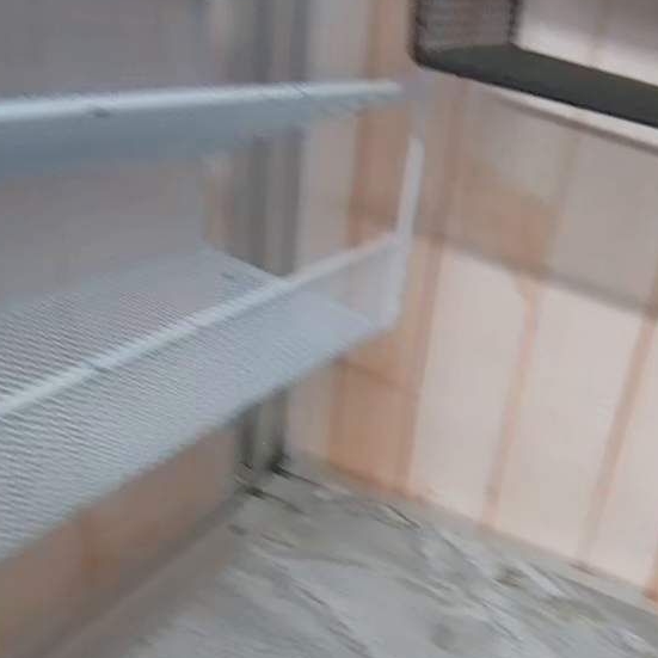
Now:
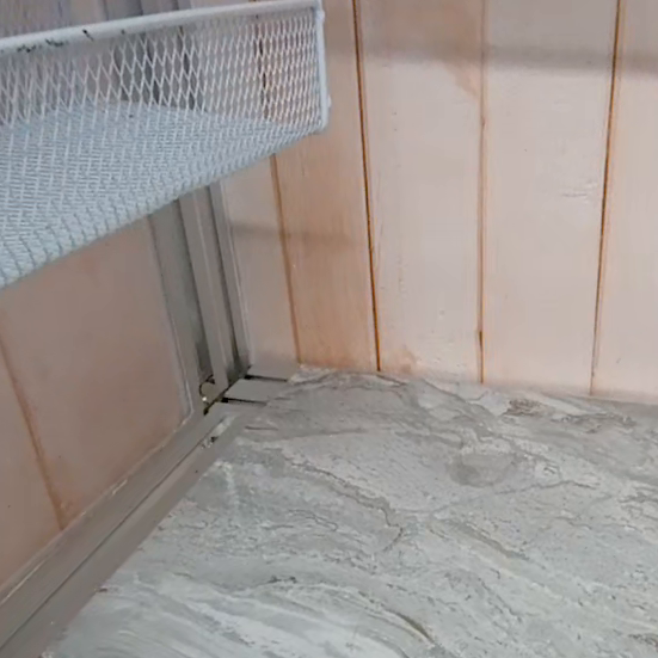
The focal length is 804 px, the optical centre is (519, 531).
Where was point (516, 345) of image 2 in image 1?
[522, 508]
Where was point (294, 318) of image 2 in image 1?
[335, 429]
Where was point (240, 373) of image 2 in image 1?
[276, 464]
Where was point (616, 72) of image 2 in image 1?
[653, 319]
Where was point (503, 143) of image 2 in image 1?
[545, 346]
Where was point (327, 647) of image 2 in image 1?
out of view
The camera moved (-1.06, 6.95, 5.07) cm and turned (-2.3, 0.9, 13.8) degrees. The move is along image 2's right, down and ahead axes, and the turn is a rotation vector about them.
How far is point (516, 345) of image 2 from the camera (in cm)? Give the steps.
Match in image 1: (522, 508)
Lens distortion: small, but non-square pixels can throw off triangulation
Depth by eye ~ 47.9 cm
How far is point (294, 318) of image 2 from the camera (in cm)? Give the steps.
Match in image 1: (335, 429)
Lens distortion: small, but non-square pixels can throw off triangulation
Depth by eye ~ 49.4 cm
